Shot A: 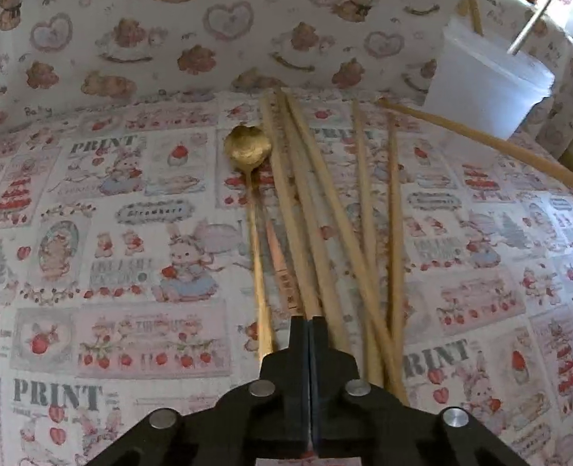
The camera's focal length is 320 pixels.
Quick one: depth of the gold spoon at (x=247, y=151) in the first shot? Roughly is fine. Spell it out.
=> one hundred eighty-two millimetres
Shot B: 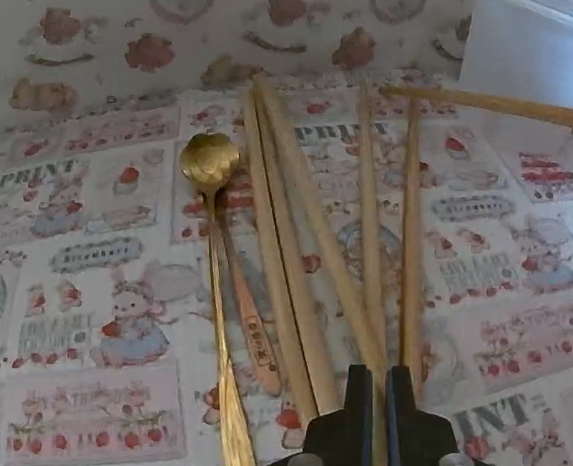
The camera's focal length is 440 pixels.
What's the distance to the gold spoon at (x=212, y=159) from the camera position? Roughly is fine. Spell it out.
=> one hundred ninety-eight millimetres
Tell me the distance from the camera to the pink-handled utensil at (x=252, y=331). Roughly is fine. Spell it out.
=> one hundred fifty-three millimetres
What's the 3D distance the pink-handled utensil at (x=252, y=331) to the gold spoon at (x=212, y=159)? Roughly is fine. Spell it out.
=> eighty-four millimetres
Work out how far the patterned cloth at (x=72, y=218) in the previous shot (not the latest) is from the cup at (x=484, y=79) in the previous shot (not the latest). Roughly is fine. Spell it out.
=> two hundred seventy-four millimetres
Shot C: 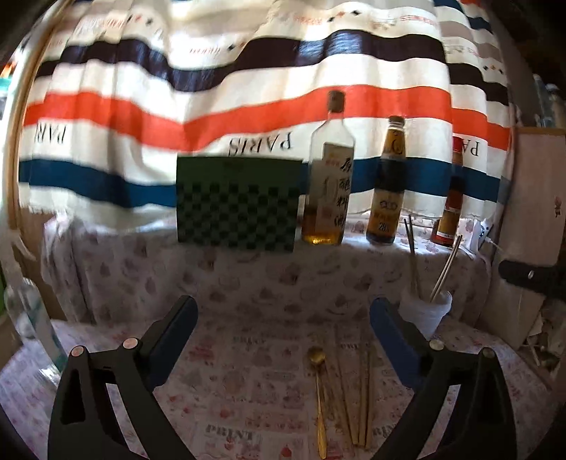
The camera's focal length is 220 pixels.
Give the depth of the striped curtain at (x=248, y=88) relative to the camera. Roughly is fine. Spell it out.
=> two hundred ninety-six millimetres
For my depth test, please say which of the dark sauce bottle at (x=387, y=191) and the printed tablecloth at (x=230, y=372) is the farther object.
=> the dark sauce bottle
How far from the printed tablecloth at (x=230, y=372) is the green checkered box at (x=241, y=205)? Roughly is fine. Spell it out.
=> two hundred twenty-eight millimetres
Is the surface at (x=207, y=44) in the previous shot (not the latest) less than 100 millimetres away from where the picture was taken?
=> no
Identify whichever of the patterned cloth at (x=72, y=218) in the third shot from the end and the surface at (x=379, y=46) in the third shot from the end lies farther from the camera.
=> the surface at (x=379, y=46) in the third shot from the end
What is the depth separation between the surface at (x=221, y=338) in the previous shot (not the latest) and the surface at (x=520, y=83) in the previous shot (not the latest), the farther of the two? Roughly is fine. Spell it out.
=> forty-five millimetres
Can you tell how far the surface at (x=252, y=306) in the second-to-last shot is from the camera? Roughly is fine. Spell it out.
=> one hundred sixty millimetres
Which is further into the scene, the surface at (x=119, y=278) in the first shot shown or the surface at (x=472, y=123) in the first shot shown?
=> the surface at (x=472, y=123) in the first shot shown
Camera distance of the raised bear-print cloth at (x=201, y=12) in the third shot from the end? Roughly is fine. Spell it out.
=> one hundred seventy-seven millimetres
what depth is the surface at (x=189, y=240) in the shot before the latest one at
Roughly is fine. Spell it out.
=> one hundred eighty-three millimetres
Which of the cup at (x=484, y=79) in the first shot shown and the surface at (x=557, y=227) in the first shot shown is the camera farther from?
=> the surface at (x=557, y=227) in the first shot shown
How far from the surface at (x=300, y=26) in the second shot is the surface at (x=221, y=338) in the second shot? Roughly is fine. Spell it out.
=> one hundred ninety-three millimetres
